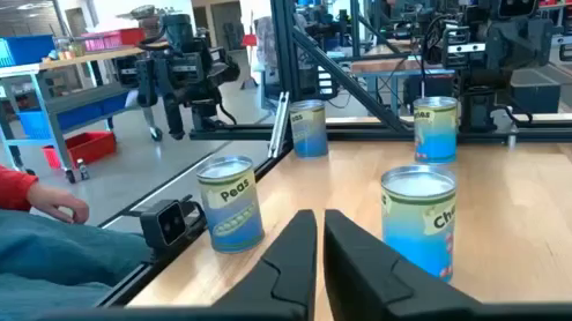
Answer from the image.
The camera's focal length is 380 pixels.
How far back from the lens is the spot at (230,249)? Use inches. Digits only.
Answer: 17.5
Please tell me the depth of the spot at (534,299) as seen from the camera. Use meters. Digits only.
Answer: 0.313
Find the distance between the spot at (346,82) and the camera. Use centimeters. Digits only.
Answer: 81.8
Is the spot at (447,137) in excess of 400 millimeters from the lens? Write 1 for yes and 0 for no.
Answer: 1
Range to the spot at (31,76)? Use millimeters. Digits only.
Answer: 3005
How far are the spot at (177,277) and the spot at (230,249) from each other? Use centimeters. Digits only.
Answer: 6.7
